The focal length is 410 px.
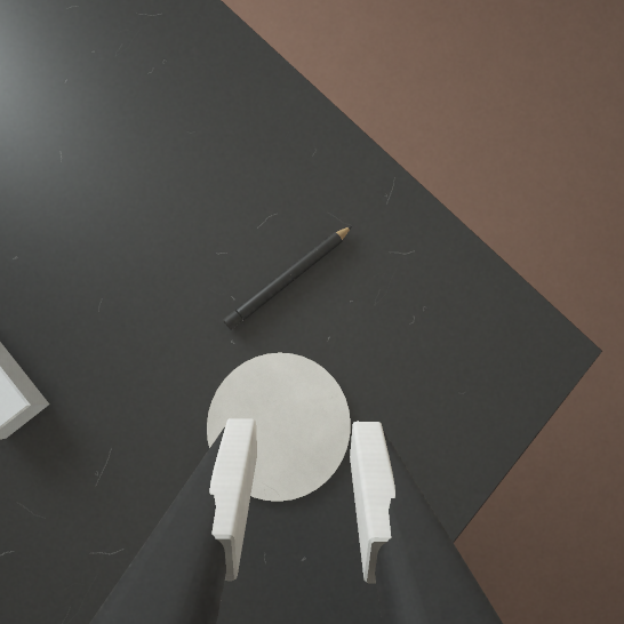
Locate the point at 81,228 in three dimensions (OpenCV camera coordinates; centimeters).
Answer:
(-17.8, -6.5, 31.7)

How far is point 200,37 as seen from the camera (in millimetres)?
359

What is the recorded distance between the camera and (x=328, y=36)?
120.2 centimetres

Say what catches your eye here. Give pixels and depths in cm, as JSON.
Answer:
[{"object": "coaster", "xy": [286, 422], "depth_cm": 29.9}, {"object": "pen", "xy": [285, 279], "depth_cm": 31.3}]

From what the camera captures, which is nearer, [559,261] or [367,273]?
[367,273]

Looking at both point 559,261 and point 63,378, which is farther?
point 559,261

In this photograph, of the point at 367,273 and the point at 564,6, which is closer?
the point at 367,273

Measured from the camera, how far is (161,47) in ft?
1.160

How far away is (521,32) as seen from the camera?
1.269 m

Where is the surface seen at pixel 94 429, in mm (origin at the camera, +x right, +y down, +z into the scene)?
(-154, 83, 290)

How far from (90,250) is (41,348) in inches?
3.14

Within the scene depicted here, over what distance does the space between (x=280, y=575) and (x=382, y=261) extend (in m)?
0.242

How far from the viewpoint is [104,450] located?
0.288 m

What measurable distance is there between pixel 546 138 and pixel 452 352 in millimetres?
1183

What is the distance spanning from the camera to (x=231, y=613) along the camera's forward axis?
276 mm

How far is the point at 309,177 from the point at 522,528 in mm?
1033

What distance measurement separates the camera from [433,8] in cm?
125.6

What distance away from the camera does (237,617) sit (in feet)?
0.906
